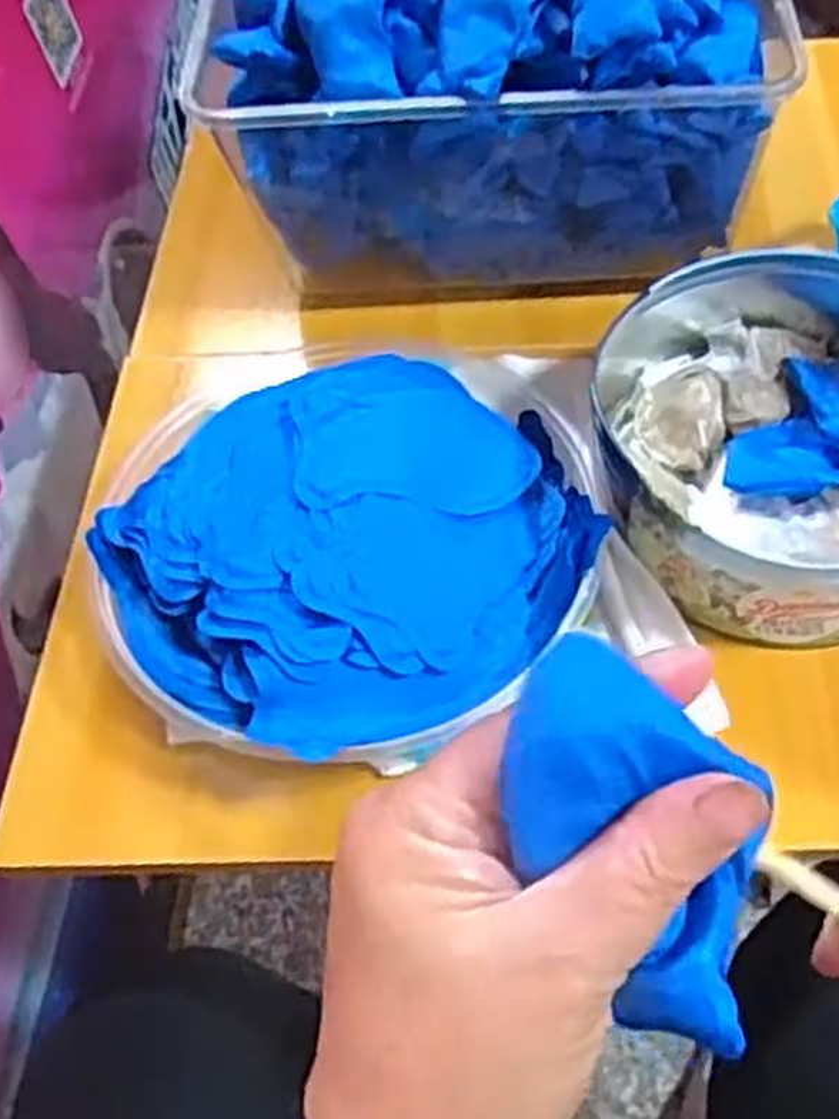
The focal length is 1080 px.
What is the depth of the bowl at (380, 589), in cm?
50.5
